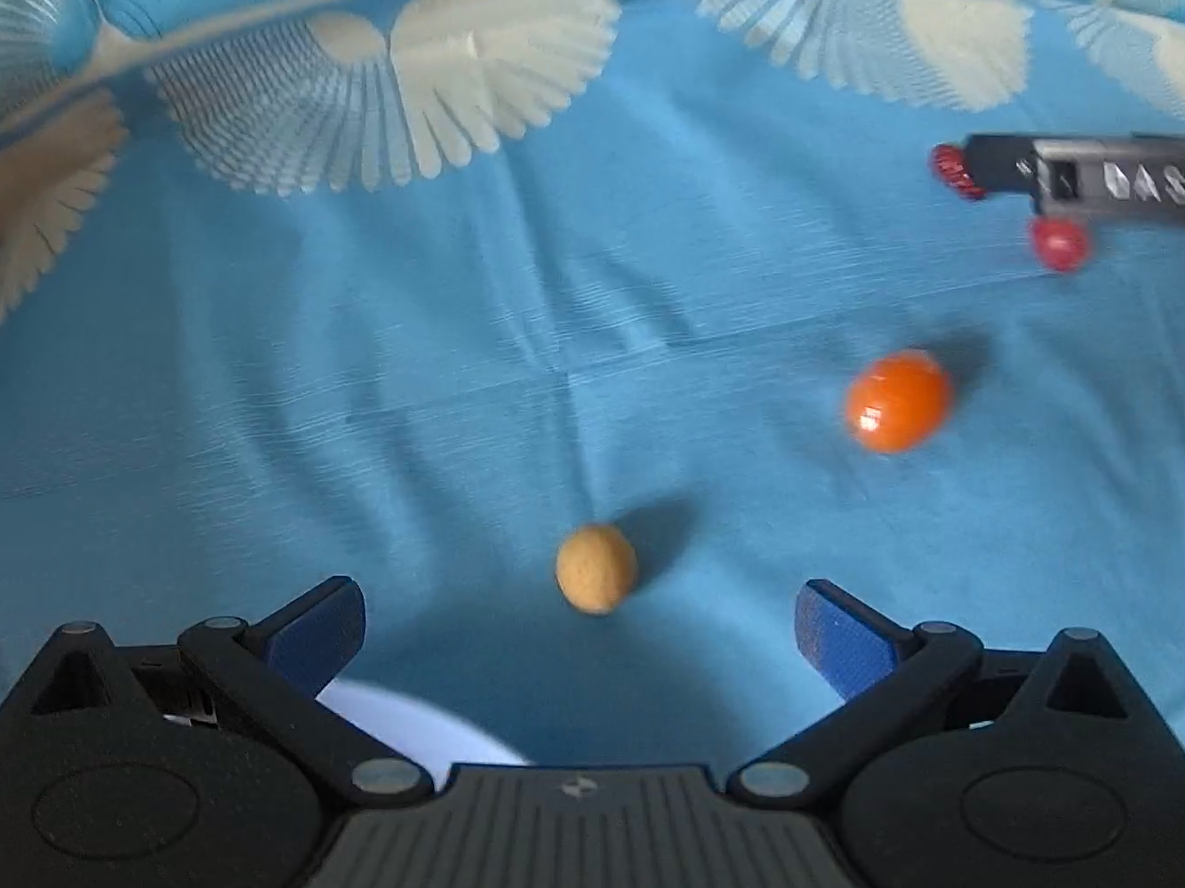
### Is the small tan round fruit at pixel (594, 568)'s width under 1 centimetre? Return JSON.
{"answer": false}

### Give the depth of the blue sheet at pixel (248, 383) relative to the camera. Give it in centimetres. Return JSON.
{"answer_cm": 23.8}

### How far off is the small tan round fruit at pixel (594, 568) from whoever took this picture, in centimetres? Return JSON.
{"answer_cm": 20.2}

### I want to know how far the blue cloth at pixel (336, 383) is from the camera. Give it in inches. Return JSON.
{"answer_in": 9.4}

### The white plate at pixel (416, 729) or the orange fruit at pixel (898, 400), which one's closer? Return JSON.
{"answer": "white plate"}

